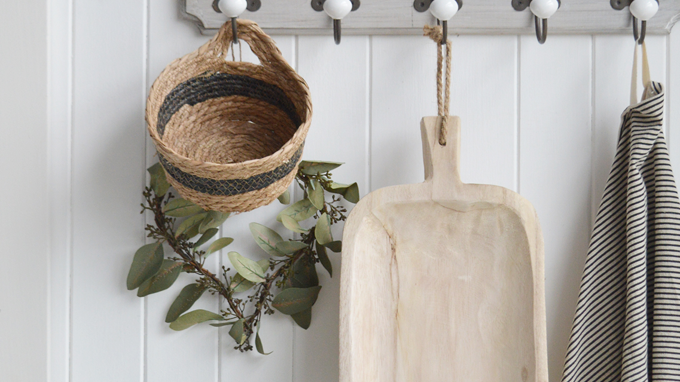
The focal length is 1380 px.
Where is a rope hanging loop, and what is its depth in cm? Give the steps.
Pixel: (441, 76)
Opposite edges: (438, 24), (445, 144)
Apparent size = √((445 - 438)² + (144 - 24)²) = 120 px
Actual size ≈ 12.2 cm
Depth = focal length × actual size / apparent size = 1380 × 12.2 / 120 = 140.3 cm
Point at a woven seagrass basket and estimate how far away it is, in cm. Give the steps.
Pixel: (229, 122)
Opposite edges: (220, 208), (240, 20)
Apparent size = √((240 - 220)² + (208 - 20)²) = 189 px
Actual size ≈ 18.8 cm
Depth = focal length × actual size / apparent size = 1380 × 18.8 / 189 = 137.3 cm
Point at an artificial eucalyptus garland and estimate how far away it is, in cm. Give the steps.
Pixel: (245, 273)
Opposite edges: (127, 280), (359, 198)
Apparent size = √((359 - 127)² + (280 - 198)²) = 246 px
Actual size ≈ 25.1 cm
Depth = focal length × actual size / apparent size = 1380 × 25.1 / 246 = 140.8 cm
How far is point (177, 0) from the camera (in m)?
1.45
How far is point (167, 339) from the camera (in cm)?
143.6
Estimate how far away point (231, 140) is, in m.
1.41
